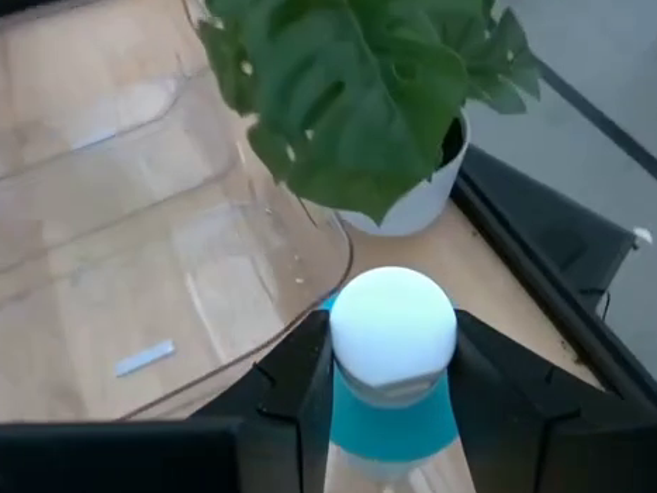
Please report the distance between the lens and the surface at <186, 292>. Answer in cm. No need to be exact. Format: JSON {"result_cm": 33}
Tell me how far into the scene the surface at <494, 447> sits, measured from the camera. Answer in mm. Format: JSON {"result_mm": 76}
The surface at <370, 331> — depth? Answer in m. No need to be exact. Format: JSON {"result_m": 0.10}
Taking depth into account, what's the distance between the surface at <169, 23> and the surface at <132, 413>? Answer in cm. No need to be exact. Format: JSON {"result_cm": 41}
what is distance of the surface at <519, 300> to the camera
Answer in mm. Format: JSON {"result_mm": 315}
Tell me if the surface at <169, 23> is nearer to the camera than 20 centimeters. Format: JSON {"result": false}
